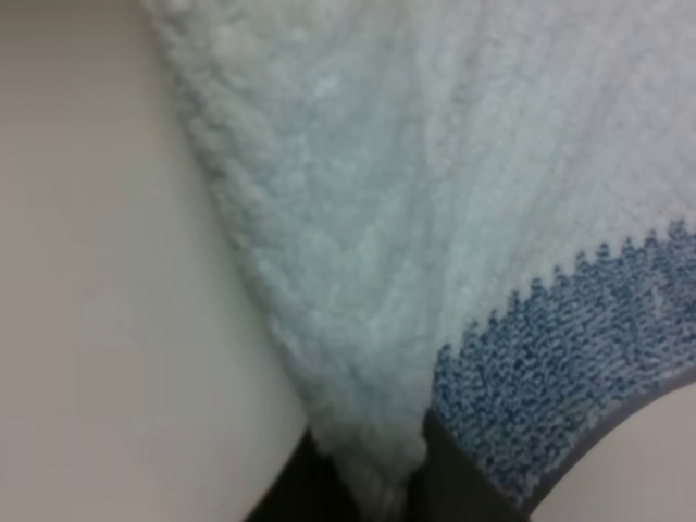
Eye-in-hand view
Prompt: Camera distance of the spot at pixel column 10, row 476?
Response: 20.6 centimetres

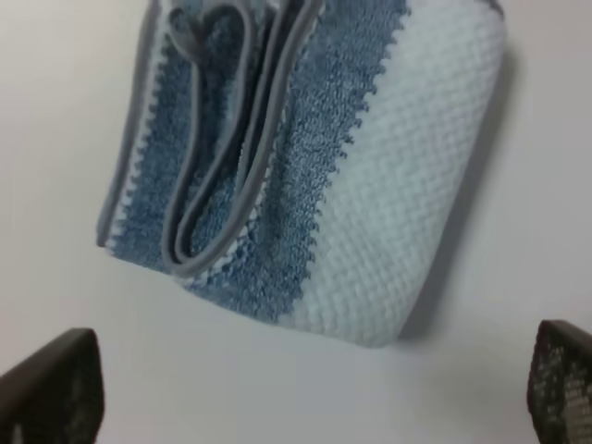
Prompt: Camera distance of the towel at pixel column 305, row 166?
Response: 27.5 centimetres

